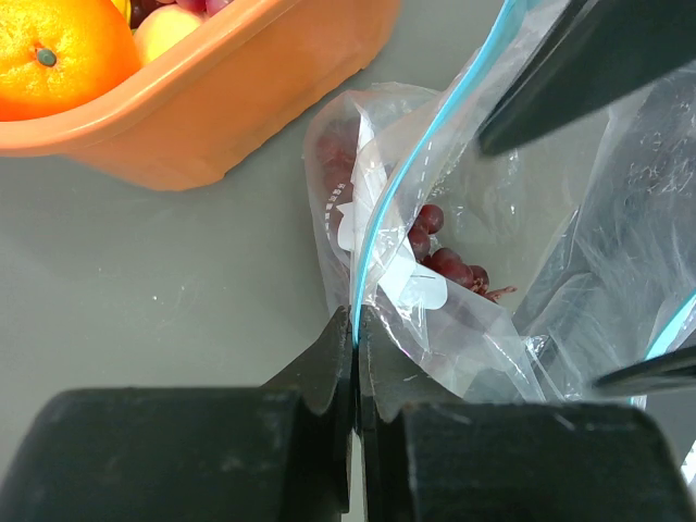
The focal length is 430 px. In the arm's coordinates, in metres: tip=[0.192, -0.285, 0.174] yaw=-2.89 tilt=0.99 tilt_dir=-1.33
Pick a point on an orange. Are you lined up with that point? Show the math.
Orange: at (69, 51)
Where the gripper would land, going straight down: (354, 314)
Gap right in the picture ≈ -0.116 m
Gap up in the picture ≈ 0.106 m
Picture right, in the arm's axes = (cos(yaw), sin(yaw)) = (cos(-2.89), sin(-2.89)) = (-0.969, -0.249)
Picture up, in the arm's axes = (-sin(yaw), cos(yaw)) = (0.249, -0.969)
Move = gap right · picture right + gap up · picture up = -0.116 · (-0.969, -0.249) + 0.106 · (0.249, -0.969) = (0.139, -0.074) m
Target = tip + move = (0.192, -0.285) + (0.139, -0.074) = (0.331, -0.359) m
Length of the move = √(0.139² + (-0.074)²) = 0.157 m
Lined up (within 0.02 m)? 0.157 ≥ 0.02, so no
